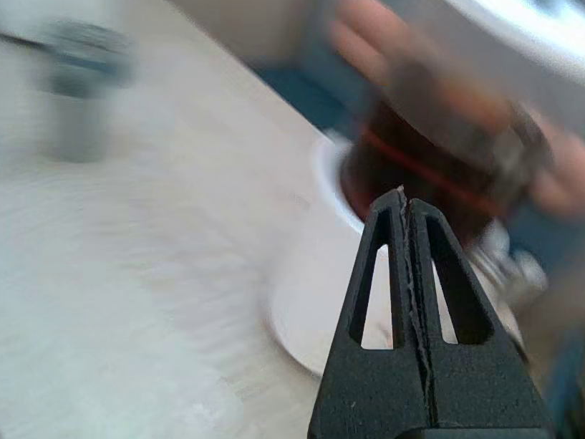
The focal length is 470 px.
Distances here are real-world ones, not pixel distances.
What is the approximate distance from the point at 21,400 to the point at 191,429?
0.160 meters

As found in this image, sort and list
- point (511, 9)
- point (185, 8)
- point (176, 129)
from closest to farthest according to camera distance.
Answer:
point (511, 9)
point (176, 129)
point (185, 8)

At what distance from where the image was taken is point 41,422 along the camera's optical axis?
0.475 metres

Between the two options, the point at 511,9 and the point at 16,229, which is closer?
the point at 511,9

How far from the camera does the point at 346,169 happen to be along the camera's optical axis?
1.569ft

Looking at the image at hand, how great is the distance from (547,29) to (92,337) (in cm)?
53.3

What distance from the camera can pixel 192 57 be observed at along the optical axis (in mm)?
1041

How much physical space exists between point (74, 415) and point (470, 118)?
45.9cm

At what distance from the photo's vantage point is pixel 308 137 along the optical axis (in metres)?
0.942

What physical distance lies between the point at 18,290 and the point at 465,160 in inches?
19.80

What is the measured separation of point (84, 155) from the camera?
2.387ft

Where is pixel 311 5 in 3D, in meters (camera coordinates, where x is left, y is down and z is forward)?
(-0.067, -0.695, 1.541)

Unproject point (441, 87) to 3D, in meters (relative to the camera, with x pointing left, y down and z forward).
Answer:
(-0.116, -0.103, 0.355)

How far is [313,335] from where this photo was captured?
1.764 feet

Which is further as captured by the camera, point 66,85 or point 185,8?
point 185,8

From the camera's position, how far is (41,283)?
0.584m

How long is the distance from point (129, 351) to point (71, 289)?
0.350 ft

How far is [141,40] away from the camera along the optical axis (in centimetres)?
102.8

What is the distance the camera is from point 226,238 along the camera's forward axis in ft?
2.332

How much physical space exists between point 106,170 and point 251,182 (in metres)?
0.216

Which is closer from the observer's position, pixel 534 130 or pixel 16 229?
pixel 534 130

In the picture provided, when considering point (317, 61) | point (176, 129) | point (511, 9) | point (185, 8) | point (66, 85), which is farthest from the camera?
point (317, 61)

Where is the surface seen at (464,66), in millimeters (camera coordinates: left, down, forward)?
(-127, -114, 336)
